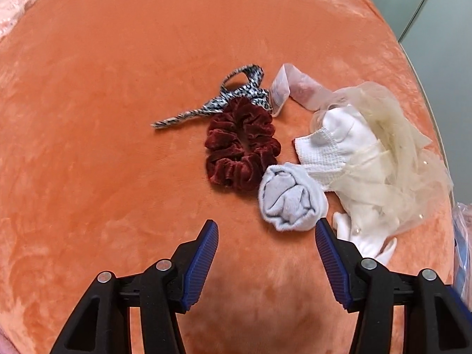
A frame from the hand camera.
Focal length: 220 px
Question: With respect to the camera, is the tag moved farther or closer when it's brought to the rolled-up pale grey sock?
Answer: closer

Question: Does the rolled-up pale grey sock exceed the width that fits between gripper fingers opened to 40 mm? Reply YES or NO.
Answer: YES

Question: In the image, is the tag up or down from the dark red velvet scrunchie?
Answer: up

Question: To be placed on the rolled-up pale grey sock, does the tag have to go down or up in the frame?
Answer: down

